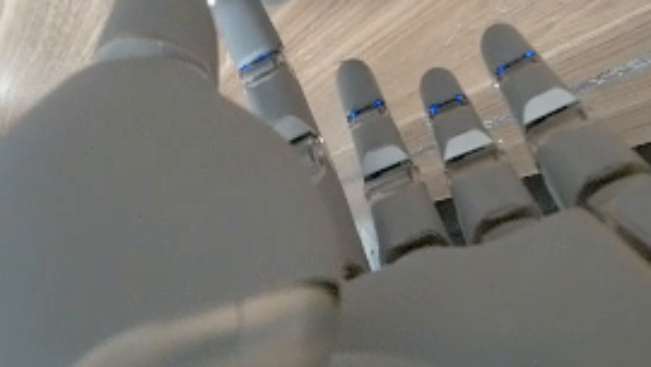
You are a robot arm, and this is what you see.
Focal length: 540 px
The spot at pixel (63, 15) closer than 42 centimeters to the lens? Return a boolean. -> True
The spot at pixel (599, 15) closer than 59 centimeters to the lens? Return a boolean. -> True
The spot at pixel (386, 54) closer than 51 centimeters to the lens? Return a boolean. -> True
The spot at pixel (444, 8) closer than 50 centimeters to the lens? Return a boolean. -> True
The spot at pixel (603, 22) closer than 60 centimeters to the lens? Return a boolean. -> True
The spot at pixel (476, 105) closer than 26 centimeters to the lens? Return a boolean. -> False
